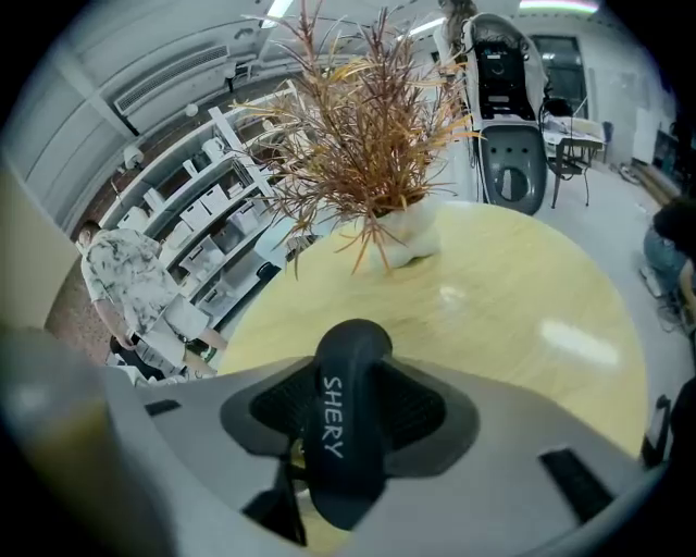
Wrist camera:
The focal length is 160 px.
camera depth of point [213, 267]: 56.3 in
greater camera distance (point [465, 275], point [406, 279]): point [406, 279]
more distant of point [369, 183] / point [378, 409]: point [369, 183]
